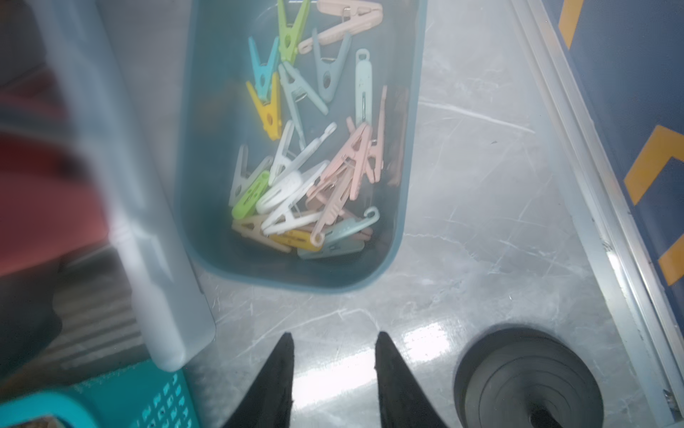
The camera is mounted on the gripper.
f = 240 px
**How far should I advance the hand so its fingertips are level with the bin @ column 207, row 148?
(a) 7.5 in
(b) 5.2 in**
(b)

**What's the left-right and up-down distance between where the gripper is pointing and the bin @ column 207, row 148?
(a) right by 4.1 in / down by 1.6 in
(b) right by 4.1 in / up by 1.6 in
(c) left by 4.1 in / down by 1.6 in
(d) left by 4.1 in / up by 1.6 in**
(d)

